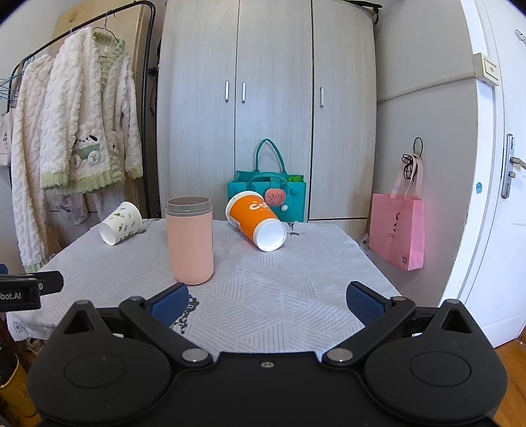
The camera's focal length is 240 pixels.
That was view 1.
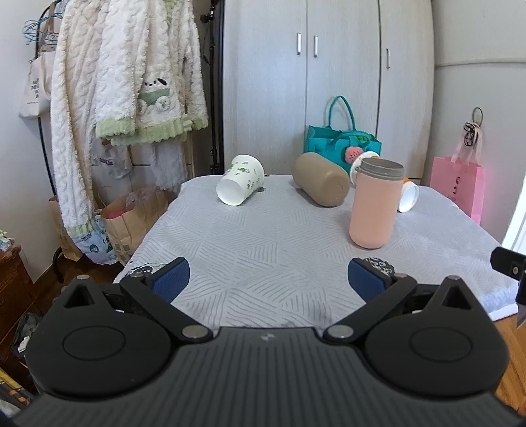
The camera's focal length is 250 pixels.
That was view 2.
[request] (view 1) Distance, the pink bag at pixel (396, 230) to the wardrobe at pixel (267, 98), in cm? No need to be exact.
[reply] Around 76 centimetres.
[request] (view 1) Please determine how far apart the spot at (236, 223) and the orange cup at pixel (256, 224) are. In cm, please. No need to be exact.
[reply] Around 7 centimetres.
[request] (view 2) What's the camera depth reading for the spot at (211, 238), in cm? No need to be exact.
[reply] Around 32 centimetres.
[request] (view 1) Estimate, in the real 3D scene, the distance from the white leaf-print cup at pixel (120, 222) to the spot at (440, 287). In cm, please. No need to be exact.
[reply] Around 93 centimetres.
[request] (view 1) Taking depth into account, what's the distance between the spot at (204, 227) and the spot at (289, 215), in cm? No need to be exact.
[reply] Around 67 centimetres.
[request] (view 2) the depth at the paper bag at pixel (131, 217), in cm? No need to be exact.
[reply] Around 89 centimetres.
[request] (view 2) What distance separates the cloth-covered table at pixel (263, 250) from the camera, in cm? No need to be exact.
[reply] Around 30 centimetres.
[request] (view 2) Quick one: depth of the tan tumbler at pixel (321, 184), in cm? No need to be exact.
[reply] Around 39 centimetres.
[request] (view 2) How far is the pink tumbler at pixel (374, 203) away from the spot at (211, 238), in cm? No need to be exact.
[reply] Around 21 centimetres.
